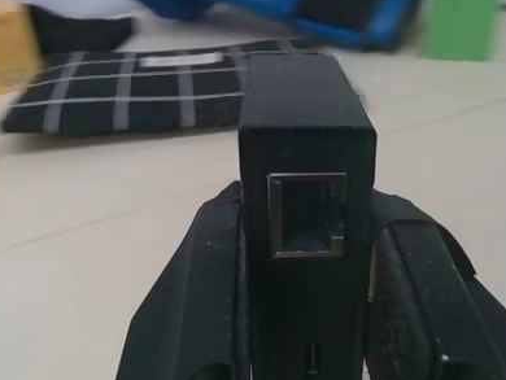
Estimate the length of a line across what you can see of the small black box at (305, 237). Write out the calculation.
Actual span ≈ 1.9 cm
Endpoints: (245, 237), (370, 237)
Span in the image = 370 - 245 = 125 px
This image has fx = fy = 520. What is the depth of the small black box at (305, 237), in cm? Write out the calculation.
Depth = focal length · actual span / span in the image = 520 · 1.9 / 125 = 7.9 cm
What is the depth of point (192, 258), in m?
0.072
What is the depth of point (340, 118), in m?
0.076
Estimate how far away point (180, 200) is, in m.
0.249
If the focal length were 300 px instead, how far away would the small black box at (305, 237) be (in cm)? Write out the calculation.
Depth = focal length · actual span / span in the image = 300 · 1.9 / 125 = 4.6 cm
